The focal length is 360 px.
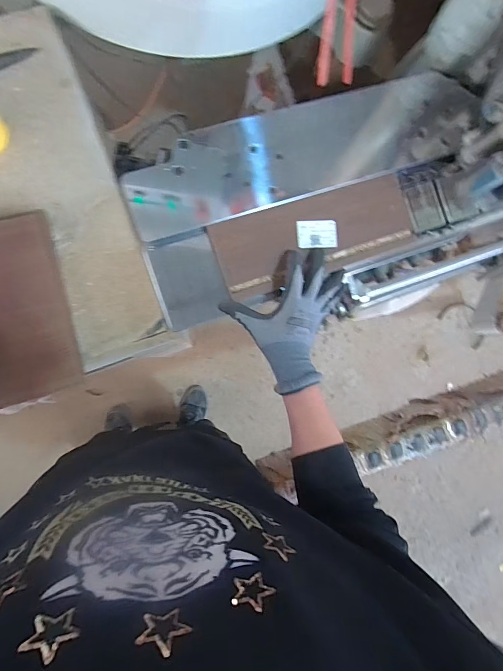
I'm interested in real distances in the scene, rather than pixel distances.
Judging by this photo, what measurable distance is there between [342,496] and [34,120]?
26.21 inches

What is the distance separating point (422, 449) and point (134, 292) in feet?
1.738

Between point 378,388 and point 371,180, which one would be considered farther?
point 378,388

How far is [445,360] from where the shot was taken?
5.530 ft

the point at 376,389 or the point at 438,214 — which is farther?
the point at 376,389

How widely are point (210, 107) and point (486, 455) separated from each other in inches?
81.24

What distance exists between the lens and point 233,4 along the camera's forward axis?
49.0cm

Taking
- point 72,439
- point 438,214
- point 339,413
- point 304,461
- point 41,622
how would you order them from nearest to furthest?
point 41,622 < point 304,461 < point 438,214 < point 72,439 < point 339,413

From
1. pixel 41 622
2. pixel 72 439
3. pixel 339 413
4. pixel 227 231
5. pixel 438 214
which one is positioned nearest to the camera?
pixel 41 622

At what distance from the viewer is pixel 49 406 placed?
4.471 ft

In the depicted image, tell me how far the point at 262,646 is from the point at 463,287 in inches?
68.92

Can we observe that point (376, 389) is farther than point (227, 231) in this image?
Yes

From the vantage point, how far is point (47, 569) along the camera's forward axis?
9.18 inches

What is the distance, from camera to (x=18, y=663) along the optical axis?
178 millimetres

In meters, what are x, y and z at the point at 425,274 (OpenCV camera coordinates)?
(0.316, -0.110, 0.655)

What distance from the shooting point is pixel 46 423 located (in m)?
1.367

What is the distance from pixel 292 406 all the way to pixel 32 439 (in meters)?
1.265

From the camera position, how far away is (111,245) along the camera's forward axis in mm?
520

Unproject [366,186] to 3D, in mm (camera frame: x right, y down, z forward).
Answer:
(180, -232, 563)

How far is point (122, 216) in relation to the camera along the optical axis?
1.704ft

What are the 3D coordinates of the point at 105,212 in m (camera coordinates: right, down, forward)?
(-0.211, -0.176, 0.519)

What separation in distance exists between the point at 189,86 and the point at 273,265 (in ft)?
4.475

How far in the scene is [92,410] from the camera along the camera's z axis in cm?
141.1
